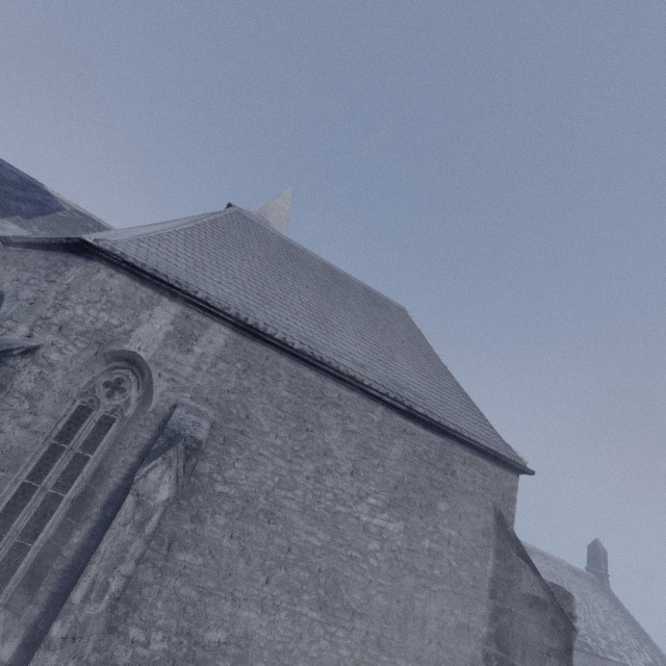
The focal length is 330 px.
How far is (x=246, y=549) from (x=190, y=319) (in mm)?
3957

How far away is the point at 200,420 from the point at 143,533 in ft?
5.54

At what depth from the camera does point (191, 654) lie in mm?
4688

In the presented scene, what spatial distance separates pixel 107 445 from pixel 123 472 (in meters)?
0.55

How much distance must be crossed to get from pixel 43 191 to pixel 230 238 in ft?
30.5

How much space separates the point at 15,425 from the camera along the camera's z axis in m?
4.71

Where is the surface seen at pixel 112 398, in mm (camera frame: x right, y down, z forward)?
(-3627, 1072, 5488)

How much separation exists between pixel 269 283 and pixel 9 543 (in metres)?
6.16

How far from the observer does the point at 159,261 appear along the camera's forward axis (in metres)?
6.41

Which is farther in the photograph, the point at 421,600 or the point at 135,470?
the point at 421,600

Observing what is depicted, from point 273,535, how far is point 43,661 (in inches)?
114

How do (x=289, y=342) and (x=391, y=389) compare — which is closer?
(x=289, y=342)

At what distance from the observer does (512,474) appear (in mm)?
7734

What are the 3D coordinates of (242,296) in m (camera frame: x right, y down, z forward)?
(-1.92, -0.79, 7.10)

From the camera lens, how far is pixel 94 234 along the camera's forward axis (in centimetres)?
765

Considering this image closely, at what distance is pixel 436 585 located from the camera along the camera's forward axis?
6.28 meters

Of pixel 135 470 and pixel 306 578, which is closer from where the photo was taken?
pixel 135 470

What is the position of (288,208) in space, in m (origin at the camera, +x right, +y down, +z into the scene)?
(-2.50, -7.04, 18.86)

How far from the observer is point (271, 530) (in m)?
5.52

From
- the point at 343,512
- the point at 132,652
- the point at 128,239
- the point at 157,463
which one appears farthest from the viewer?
the point at 128,239

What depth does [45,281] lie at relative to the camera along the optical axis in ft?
18.3

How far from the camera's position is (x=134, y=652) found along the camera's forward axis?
14.7ft

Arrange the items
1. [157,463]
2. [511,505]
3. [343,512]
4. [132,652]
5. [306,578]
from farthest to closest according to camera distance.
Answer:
[511,505], [343,512], [306,578], [132,652], [157,463]
